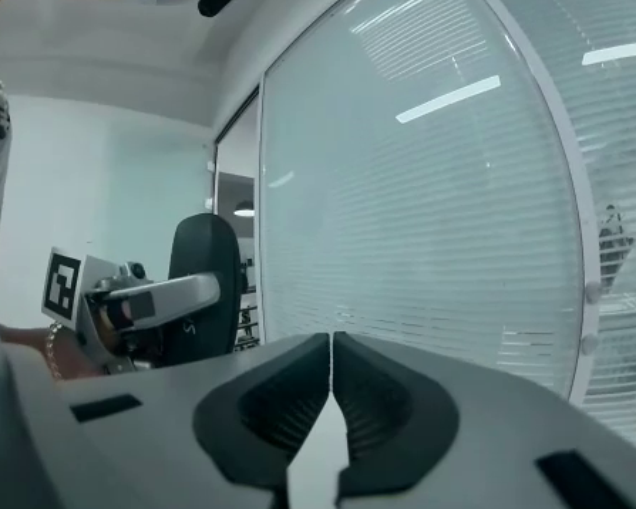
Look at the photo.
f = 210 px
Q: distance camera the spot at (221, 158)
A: 1.69 m
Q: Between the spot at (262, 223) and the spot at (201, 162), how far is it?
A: 1.14 m
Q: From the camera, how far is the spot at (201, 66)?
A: 1.60 m
